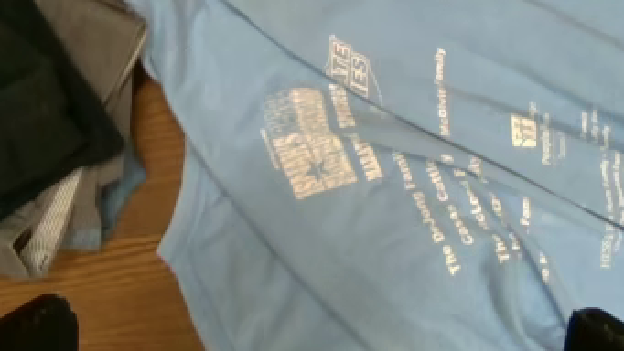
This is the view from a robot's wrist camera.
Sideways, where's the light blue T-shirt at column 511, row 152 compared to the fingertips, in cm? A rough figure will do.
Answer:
It comes to 14 cm right.
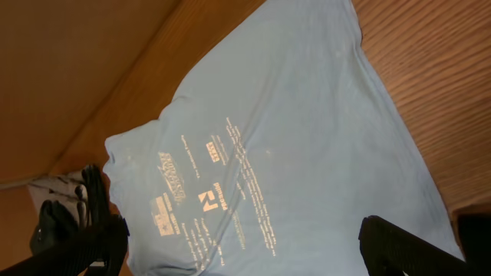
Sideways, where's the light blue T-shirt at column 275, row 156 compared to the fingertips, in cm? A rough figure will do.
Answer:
It comes to 5 cm right.
